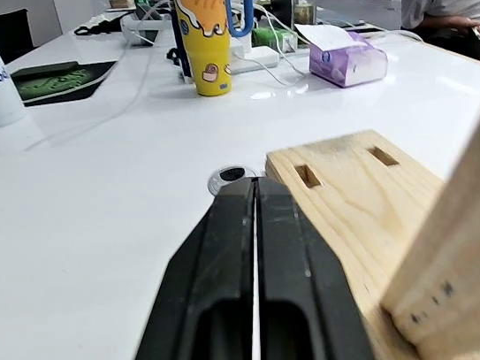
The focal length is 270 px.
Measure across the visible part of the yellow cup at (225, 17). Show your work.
Actual span ≈ 13.0 cm
Opposite edges: (180, 28), (252, 11)
Span in pixels = sqrt((252 - 180)^2 + (28 - 11)^2) = 74 px
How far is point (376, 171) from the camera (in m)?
0.24
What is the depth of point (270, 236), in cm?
6.5
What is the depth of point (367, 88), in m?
0.47
